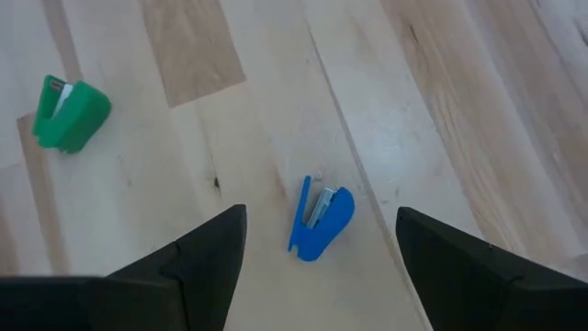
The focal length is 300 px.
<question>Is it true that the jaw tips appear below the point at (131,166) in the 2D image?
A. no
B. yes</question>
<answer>B</answer>
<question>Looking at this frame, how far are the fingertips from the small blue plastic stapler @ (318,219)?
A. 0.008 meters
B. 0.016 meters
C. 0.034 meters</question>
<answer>C</answer>
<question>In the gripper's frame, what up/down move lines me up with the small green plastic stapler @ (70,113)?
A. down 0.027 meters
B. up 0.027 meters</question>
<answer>B</answer>
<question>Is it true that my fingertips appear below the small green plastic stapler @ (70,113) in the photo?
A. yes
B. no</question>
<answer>A</answer>
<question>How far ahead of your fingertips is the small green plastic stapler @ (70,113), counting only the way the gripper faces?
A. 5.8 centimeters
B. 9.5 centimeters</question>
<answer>A</answer>
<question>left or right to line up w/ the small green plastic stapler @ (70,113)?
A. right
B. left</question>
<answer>B</answer>
